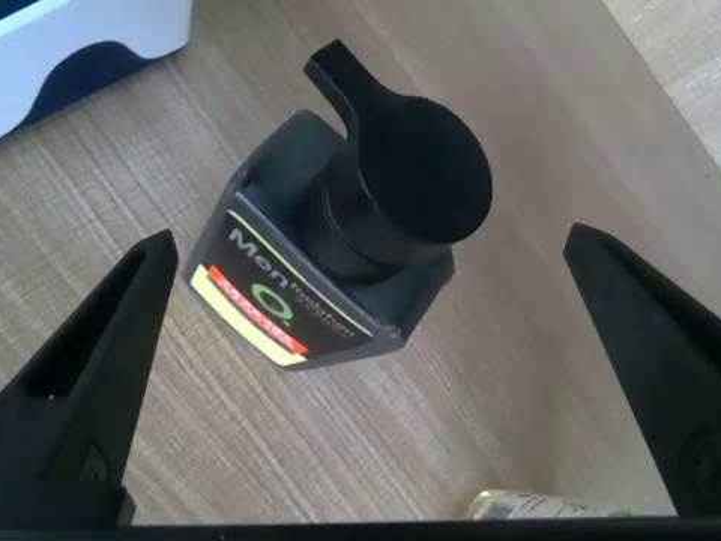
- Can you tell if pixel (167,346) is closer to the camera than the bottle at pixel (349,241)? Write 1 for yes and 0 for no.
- 0
